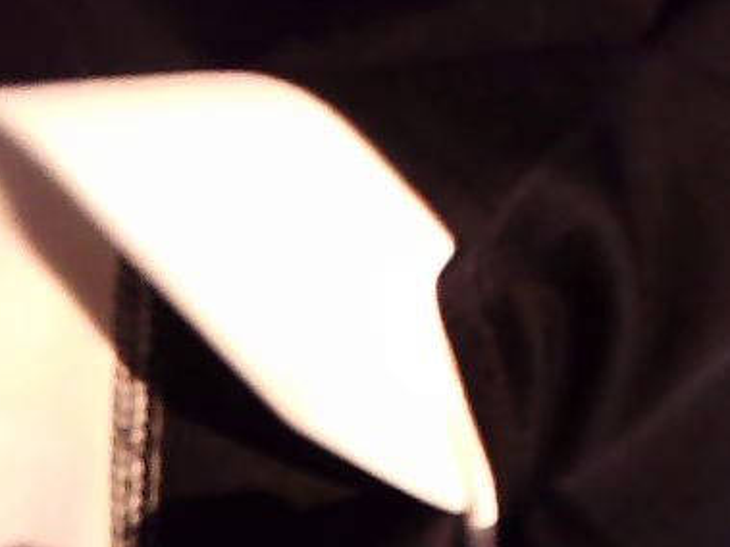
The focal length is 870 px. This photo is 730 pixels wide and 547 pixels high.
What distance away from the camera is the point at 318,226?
116mm

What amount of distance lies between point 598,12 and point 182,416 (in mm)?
94

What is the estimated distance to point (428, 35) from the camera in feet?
0.458

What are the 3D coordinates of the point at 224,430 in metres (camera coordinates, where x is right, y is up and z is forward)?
(-0.020, -0.022, 0.125)

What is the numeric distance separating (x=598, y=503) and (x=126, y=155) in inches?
3.24

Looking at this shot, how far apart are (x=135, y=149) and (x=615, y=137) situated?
7.1 centimetres

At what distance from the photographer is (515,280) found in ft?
0.417

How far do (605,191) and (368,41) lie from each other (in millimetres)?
43

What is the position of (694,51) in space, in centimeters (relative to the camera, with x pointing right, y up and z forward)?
(5.7, 3.8, 14.7)

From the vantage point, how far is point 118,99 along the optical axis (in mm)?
109

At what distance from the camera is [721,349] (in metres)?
0.139

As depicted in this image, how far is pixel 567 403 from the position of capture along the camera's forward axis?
0.130m

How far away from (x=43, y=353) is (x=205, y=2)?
0.054 meters

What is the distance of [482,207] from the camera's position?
12.5 centimetres

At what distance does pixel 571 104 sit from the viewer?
0.133 metres

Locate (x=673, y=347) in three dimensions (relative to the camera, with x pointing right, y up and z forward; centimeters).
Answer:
(5.0, -1.2, 13.7)

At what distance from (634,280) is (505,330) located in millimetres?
25

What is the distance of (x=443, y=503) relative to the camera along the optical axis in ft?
0.372
